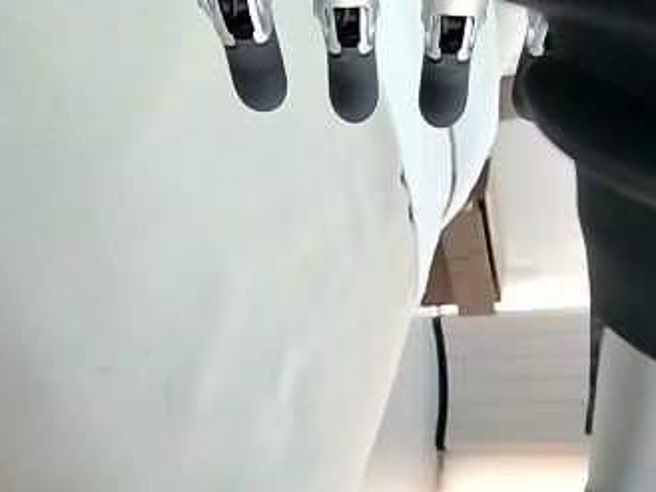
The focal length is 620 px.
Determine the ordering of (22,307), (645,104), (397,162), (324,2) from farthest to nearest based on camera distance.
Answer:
(397,162) > (22,307) > (324,2) > (645,104)

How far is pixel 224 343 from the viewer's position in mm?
379

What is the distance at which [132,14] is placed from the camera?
1.091 ft

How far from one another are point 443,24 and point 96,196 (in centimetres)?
22.2

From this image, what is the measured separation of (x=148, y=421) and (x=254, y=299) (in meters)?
0.097

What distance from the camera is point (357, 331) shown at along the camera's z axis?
54.3cm

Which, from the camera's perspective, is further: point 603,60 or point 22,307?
point 22,307

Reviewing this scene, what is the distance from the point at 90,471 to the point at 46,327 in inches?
3.20

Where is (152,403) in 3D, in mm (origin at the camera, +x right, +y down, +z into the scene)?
(-91, 84, 342)

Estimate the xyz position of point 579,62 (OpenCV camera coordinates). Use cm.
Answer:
(2.4, -1.8, 5.8)

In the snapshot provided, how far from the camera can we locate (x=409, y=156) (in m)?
0.737

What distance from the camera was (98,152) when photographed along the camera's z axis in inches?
12.47

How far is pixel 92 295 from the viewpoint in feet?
1.047

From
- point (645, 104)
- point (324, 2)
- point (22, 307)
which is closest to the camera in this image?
point (645, 104)

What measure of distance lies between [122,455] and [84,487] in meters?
0.023

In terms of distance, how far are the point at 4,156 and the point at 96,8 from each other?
0.086 m

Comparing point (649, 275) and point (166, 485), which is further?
point (166, 485)

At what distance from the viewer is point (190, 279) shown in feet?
1.186

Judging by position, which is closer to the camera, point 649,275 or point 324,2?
point 649,275

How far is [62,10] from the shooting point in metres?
0.299

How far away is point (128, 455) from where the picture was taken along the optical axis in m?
0.339

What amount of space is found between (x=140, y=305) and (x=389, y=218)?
14.15 inches

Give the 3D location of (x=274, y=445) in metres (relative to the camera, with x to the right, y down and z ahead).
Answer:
(-0.033, 0.130, 0.410)
